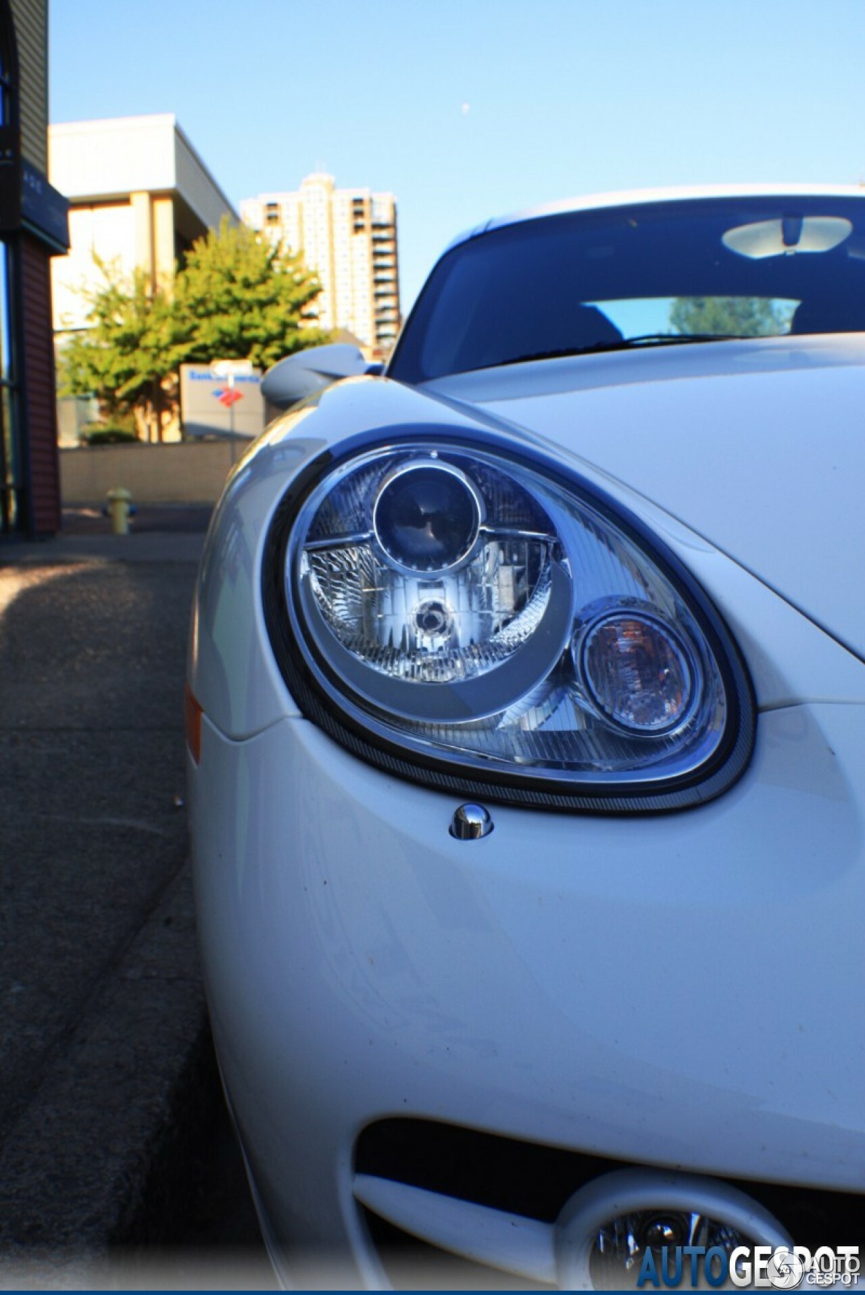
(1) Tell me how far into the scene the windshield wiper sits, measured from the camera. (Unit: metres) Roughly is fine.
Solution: 3.5
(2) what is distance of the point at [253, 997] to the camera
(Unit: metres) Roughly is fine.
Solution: 2.8
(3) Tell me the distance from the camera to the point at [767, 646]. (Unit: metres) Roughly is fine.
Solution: 2.8
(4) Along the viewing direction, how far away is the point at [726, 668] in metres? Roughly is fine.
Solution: 2.9
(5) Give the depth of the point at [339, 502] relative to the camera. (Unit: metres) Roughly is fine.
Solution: 2.9
